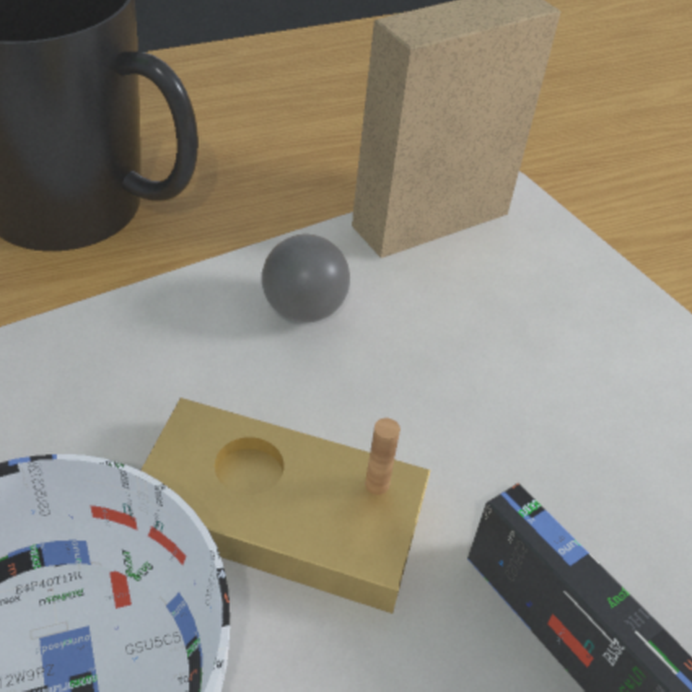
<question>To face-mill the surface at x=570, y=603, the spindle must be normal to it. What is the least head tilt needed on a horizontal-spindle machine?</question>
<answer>around 1°</answer>
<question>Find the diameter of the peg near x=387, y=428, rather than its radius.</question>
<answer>around 0.9 centimetres</answer>
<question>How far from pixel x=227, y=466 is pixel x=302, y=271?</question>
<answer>around 9.1 centimetres</answer>
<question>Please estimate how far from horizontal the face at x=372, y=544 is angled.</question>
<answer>around 0°</answer>
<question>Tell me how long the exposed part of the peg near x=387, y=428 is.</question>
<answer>around 3.3 centimetres</answer>
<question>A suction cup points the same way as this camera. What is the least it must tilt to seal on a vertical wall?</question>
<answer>around 47°</answer>
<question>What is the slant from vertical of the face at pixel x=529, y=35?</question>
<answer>around 0°</answer>
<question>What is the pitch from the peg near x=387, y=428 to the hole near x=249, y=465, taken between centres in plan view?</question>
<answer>around 4.8 centimetres</answer>
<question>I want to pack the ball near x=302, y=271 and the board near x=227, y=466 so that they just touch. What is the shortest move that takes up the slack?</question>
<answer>around 6.0 centimetres</answer>
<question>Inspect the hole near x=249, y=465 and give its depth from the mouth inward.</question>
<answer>around 0.8 centimetres</answer>
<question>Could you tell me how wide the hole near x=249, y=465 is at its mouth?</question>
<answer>around 2.6 centimetres</answer>
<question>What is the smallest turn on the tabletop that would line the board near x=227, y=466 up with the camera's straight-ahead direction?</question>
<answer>around 79°</answer>
